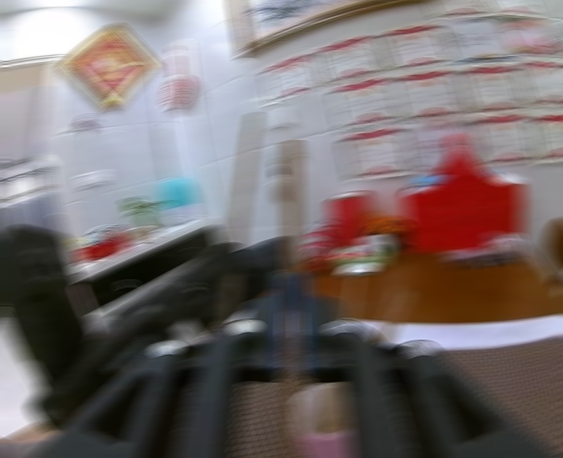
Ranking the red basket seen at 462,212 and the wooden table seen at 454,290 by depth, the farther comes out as the red basket.
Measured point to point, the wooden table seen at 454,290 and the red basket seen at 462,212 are 269 mm apart.
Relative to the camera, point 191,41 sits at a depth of 1202 mm.
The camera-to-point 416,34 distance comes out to 650 mm.
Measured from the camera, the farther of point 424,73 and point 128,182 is point 128,182.
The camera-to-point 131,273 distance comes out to 1036 mm.
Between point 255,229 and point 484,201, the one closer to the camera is point 484,201.
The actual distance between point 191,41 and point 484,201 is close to 1742 mm.
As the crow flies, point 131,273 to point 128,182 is 609 mm.
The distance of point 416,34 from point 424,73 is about 172 mm.
